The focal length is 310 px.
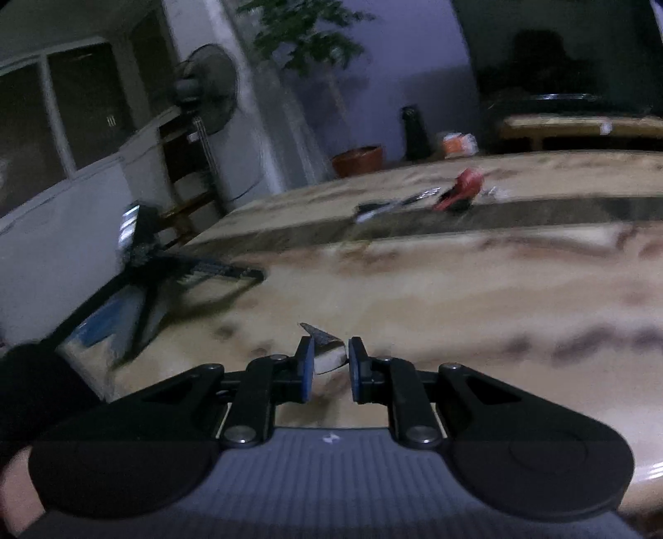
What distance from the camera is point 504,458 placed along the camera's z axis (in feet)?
0.142

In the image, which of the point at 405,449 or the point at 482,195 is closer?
the point at 405,449

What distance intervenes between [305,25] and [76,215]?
2.059 metres

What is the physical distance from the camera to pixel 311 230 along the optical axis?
1.614ft

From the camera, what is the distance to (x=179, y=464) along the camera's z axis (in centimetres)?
4.3

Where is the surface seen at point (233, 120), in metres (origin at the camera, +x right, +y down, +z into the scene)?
(-0.467, -0.713, 1.303)

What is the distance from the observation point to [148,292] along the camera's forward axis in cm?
31.8

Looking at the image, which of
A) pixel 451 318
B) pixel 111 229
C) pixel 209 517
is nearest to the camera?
pixel 209 517

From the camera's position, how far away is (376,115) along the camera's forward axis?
4.902ft

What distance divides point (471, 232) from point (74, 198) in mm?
2566

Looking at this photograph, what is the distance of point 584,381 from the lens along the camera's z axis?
5.33 inches

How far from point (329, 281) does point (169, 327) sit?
211 mm

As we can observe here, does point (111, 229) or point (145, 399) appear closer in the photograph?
point (145, 399)

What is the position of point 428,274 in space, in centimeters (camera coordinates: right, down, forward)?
(9.5, 0.4, 29.3)

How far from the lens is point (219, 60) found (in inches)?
40.69

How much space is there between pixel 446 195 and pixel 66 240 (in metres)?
2.472

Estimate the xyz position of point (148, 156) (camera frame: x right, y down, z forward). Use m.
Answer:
(-1.458, -0.908, 2.023)

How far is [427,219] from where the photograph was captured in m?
0.407

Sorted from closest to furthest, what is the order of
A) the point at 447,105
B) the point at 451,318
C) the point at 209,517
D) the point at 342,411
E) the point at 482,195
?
1. the point at 209,517
2. the point at 342,411
3. the point at 451,318
4. the point at 482,195
5. the point at 447,105

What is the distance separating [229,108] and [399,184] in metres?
0.965

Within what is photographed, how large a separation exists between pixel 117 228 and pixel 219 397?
2635 mm

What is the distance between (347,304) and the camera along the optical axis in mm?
289
